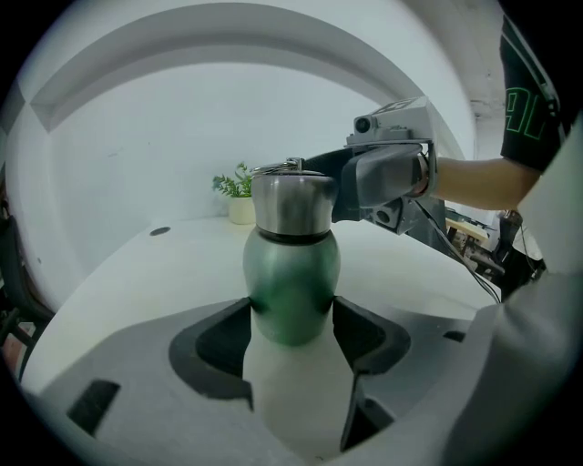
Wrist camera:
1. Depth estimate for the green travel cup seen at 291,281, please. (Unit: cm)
7.5 cm
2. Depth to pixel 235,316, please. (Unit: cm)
6.8 cm
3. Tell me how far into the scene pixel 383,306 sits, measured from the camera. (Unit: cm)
14.4 cm
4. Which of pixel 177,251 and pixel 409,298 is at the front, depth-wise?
pixel 409,298
